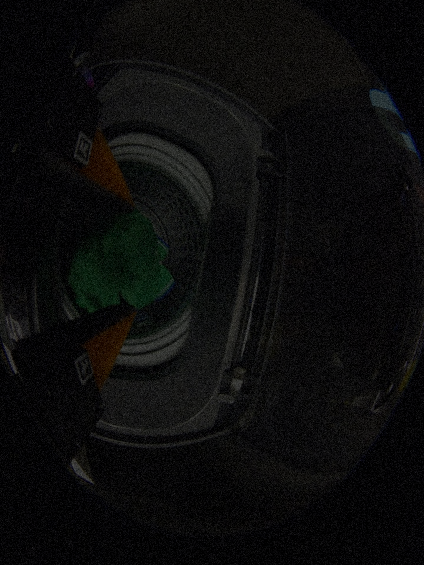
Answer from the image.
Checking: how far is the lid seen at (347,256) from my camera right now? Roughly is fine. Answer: around 11 cm
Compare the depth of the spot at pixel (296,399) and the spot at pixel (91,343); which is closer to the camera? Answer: the spot at pixel (91,343)
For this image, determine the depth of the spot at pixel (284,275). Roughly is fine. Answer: around 16 cm
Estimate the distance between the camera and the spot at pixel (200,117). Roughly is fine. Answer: around 15 cm
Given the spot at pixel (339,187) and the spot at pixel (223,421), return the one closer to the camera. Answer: the spot at pixel (339,187)
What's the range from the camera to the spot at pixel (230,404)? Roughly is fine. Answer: around 18 cm
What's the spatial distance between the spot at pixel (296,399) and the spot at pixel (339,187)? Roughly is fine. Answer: around 19 cm
